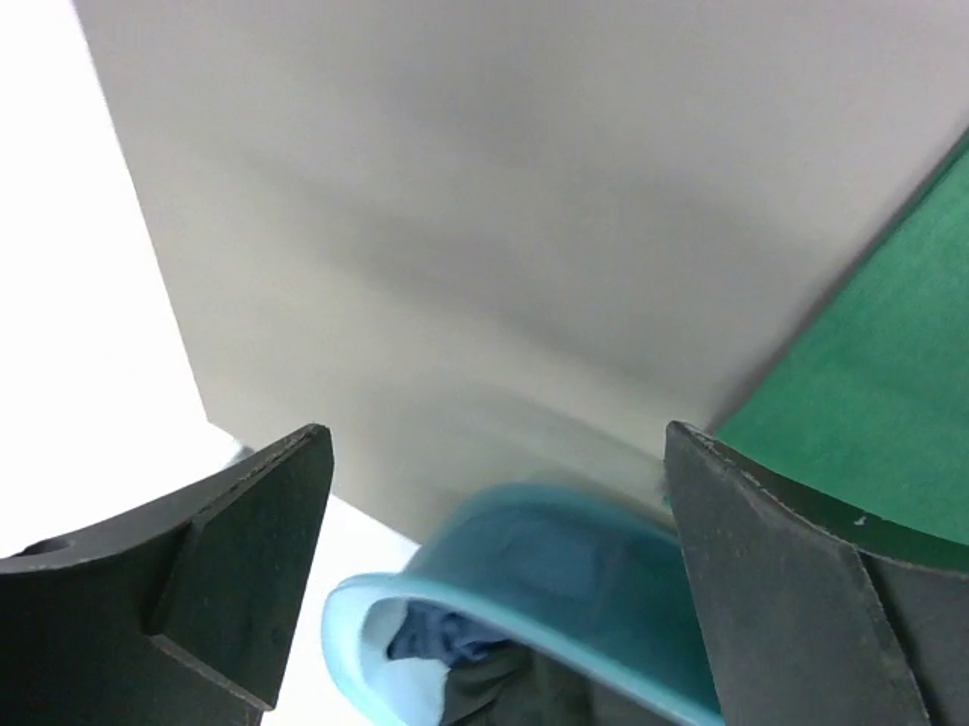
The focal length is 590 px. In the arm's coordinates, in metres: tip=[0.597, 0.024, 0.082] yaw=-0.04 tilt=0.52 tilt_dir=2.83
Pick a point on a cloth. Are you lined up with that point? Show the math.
Cloth: at (435, 634)
Spot straight below the gripper: (582, 322)
Offset right in the image ≈ -0.039 m
Offset up in the image ≈ -0.171 m
Image right, in the arm's axes = (cos(yaw), sin(yaw)) = (cos(-0.04), sin(-0.04)) = (0.999, -0.040)
Image up, in the arm's axes = (-sin(yaw), cos(yaw)) = (0.040, 0.999)
Move = offset right * image right + offset up * image up = -0.039 * (0.999, -0.040) + (-0.171) * (0.040, 0.999) = (-0.046, -0.169) m
New position = tip + move = (0.597, 0.024) + (-0.046, -0.169) = (0.551, -0.145) m
Distance to move = sqrt((-0.046)^2 + (-0.169)^2) = 0.175 m
Lined up (within 0.02 m)? 0.175 >= 0.02, so no
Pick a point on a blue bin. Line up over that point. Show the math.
Blue bin: at (486, 548)
Spot straight below the gripper: (582, 322)
Offset right in the image ≈ -0.023 m
Offset up in the image ≈ -0.116 m
Image right, in the arm's axes = (cos(yaw), sin(yaw)) = (cos(-0.04), sin(-0.04)) = (0.999, -0.040)
Image up, in the arm's axes = (-sin(yaw), cos(yaw)) = (0.040, 0.999)
Move = offset right * image right + offset up * image up = -0.023 * (0.999, -0.040) + (-0.116) * (0.040, 0.999) = (-0.028, -0.115) m
New position = tip + move = (0.597, 0.024) + (-0.028, -0.115) = (0.569, -0.091) m
Distance to move = sqrt((-0.028)^2 + (-0.115)^2) = 0.118 m
Lined up to begin with (within 0.02 m)? 0.118 >= 0.02, so no
